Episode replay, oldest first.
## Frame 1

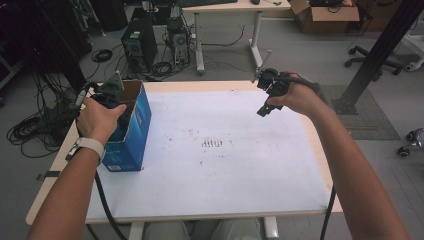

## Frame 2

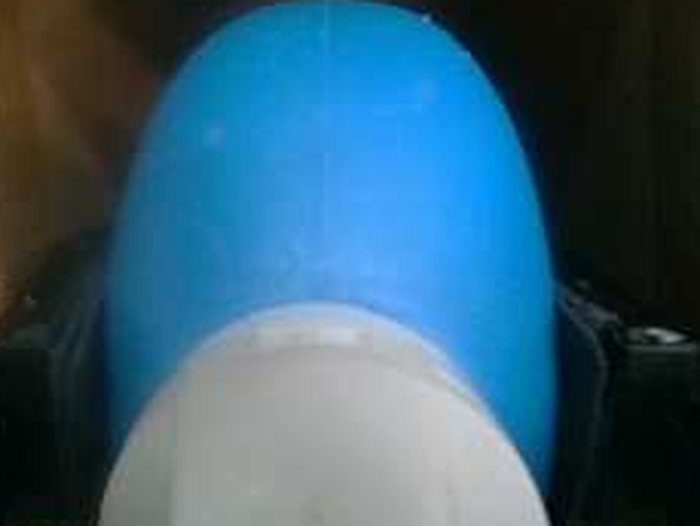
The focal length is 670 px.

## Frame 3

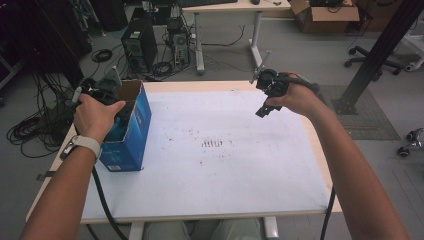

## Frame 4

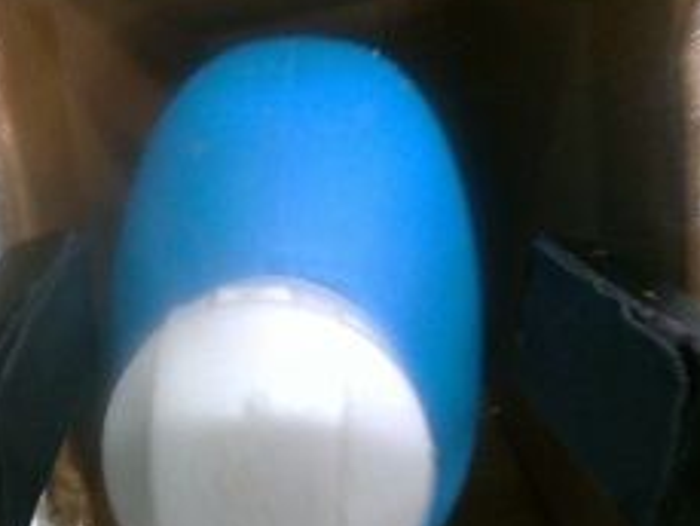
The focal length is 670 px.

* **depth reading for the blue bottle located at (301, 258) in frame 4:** 2.9 inches
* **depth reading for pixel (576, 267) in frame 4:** 3.5 inches
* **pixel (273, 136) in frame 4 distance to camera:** 3.1 inches
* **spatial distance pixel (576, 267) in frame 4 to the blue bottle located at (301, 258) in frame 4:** 1.4 inches
